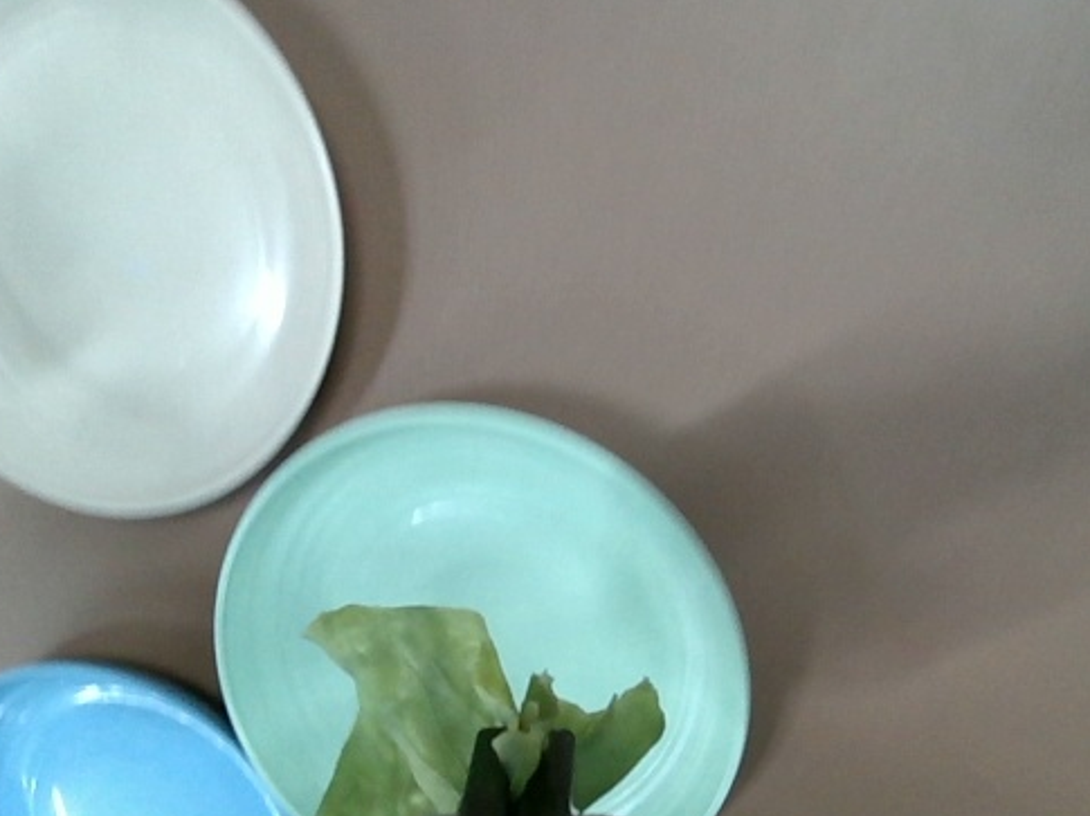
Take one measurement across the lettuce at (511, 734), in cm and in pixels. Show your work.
Actual span ≈ 6.3 cm
Endpoints: (348, 737), (662, 733)
Apparent span = sqrt((662 - 348)^2 + (737 - 733)^2) = 314 px
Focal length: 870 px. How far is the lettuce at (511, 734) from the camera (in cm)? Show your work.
Depth = focal length * actual span / apparent span = 870 * 6.3 / 314 = 17.5 cm
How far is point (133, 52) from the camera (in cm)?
29.0
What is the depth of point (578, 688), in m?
0.312
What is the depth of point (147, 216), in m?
0.307
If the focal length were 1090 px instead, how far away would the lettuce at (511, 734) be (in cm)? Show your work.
Depth = focal length * actual span / apparent span = 1090 * 6.3 / 314 = 21.9 cm
